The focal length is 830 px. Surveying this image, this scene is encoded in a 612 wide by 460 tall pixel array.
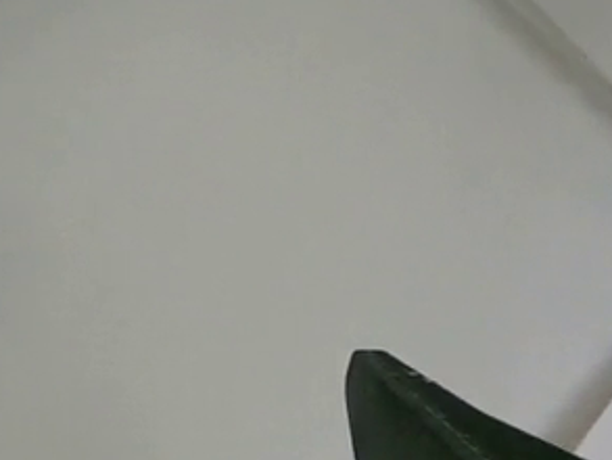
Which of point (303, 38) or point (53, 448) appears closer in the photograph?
point (53, 448)

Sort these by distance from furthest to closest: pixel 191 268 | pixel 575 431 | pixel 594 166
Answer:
pixel 594 166, pixel 575 431, pixel 191 268

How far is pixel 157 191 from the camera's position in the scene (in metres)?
0.502

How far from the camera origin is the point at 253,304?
0.503 meters

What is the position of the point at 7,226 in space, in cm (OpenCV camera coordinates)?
(-17.9, -0.2, 47.4)

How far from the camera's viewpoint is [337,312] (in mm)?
515

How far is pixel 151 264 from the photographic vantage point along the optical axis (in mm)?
492

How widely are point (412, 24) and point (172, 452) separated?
12.49 inches

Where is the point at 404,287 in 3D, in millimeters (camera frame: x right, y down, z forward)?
(59, 36, 528)

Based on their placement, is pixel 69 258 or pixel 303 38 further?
pixel 303 38

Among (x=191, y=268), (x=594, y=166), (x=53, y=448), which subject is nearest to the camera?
(x=53, y=448)

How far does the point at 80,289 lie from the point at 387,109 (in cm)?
22.8

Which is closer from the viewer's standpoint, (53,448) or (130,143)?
(53,448)

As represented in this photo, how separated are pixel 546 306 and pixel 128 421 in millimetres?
271

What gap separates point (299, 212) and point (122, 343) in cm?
13.7

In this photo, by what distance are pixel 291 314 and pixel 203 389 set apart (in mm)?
71

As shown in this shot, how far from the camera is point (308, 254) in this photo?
517 mm

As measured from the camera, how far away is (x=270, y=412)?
1.615ft

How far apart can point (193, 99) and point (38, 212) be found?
0.397ft

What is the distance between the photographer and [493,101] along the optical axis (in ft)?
1.863

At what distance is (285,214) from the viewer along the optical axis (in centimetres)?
51.9

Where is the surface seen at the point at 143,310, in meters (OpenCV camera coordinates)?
(-0.098, 0.048, 0.485)

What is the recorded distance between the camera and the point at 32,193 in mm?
483
